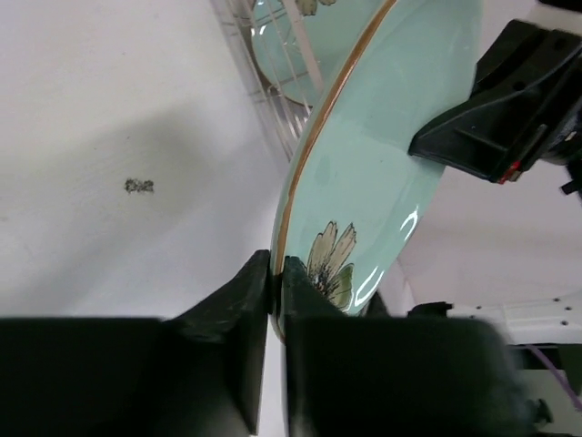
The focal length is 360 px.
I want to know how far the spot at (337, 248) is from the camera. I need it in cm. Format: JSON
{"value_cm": 21.0}
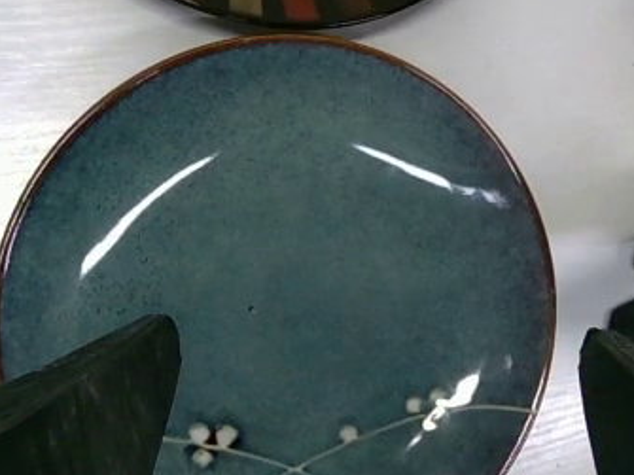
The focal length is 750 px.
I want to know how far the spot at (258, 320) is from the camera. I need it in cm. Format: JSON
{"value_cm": 29.1}
